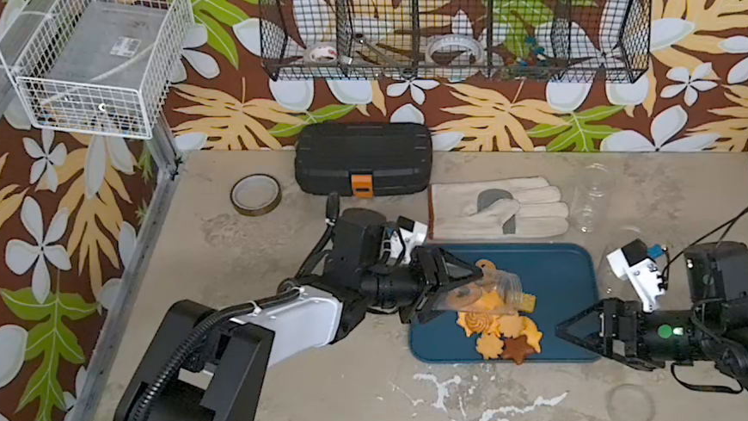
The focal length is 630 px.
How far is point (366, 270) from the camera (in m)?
0.814
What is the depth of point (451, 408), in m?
0.917
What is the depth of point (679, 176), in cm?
121.9
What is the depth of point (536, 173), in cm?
119.8
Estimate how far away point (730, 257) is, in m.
0.635
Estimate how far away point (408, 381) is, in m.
0.948
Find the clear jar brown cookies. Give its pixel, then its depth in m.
(591, 205), 1.115 m
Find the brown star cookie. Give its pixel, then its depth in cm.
(515, 348), 95.4 cm
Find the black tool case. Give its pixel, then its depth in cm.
(354, 160), 115.6 cm
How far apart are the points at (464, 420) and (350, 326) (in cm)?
27.1
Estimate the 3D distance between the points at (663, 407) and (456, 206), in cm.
48.0
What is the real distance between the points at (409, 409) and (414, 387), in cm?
3.5
